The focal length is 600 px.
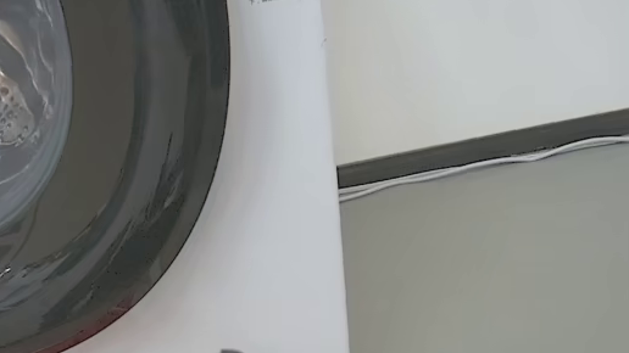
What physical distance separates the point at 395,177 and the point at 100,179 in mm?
673

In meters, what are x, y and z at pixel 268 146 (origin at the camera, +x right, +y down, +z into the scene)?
(-0.032, -0.020, 0.419)

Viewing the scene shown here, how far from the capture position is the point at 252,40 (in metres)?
0.386

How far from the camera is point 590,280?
2.508 ft

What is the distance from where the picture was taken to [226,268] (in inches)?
18.16

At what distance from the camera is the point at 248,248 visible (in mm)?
457

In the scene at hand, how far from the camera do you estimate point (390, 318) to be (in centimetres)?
74.4

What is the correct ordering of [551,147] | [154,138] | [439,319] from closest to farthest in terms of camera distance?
[154,138]
[439,319]
[551,147]

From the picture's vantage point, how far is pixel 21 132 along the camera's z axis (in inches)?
15.80

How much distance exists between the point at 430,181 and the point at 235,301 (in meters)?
0.569

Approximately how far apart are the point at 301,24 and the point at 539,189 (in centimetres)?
64.7

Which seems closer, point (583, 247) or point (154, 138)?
point (154, 138)

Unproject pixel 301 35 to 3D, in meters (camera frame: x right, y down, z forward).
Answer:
(-0.009, -0.086, 0.392)

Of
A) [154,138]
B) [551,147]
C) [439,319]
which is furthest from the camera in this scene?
[551,147]

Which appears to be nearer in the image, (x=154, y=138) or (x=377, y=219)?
(x=154, y=138)

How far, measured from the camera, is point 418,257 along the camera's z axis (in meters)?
0.837

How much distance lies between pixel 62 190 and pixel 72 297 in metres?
0.087

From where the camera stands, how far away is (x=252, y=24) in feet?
1.251

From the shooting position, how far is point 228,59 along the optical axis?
35.1cm

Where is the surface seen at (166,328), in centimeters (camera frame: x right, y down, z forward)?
(-12.2, 12.7, 48.1)

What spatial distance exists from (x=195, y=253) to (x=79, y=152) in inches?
4.94

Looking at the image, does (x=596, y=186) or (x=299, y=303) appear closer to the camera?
(x=299, y=303)

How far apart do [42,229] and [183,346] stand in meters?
0.165
